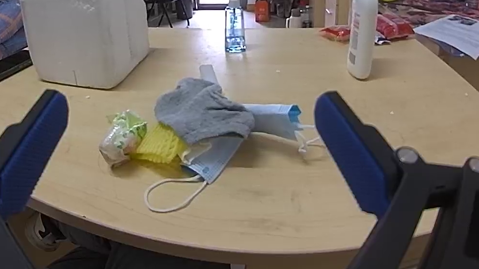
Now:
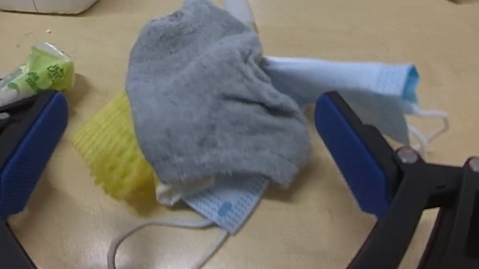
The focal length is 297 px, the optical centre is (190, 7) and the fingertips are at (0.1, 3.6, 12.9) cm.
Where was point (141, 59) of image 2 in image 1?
[161, 110]
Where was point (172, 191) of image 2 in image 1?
[189, 154]
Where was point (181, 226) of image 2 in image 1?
[183, 181]
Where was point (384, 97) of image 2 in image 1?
[280, 115]
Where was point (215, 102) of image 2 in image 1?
[204, 111]
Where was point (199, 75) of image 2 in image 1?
[194, 102]
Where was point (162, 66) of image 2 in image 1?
[174, 110]
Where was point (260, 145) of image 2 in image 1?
[229, 121]
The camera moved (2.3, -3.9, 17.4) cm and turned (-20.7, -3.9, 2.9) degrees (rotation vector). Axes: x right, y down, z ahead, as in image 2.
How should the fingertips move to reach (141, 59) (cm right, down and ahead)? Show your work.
In image 1: (161, 110)
Lens distortion: too large to triangulate
Depth by eye ≈ 18.1 cm
Right of the camera = (x − centre x) × depth ÷ focal length = (141 − 190) × 18.1 ÷ 297 = -3.0 cm
Down from the camera = (y − centre y) × depth ÷ focal length = (59 − 7) × 18.1 ÷ 297 = 3.2 cm
Offset = (right, down, depth) − fingertips = (-3.0, 3.2, 18.1) − (0.1, 3.6, 12.9) = (-3.1, -0.4, 5.2) cm
Between the fingers? no
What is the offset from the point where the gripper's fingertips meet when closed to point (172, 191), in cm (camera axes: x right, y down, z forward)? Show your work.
In image 1: (189, 154)
Lens distortion: large, but it has little effect on this depth
Without the rotation = (189, 154) rotated by (20.7, 3.9, -2.9) degrees = (213, 36)
Shift in y = 36 − 191 = -155 px
Pixels from centre = 36 − 7 = 29 px
Depth = (focal length × move down − pixels from centre × move ahead) ÷ shift = (297 × (-3.9) − 29 × 17.4) ÷ (-155) = (-1158.3 − 504.6) ÷ (-155) = -1662.9 ÷ (-155) = 10.7 cm
Right of the camera ≈ -0.8 cm
Down from the camera ≈ 7.8 cm
Offset = (right, down, depth) − fingertips = (-0.8, 7.8, 10.7) − (0.1, 3.6, 12.9) = (-0.9, 4.2, -2.2) cm
Between the fingers? no
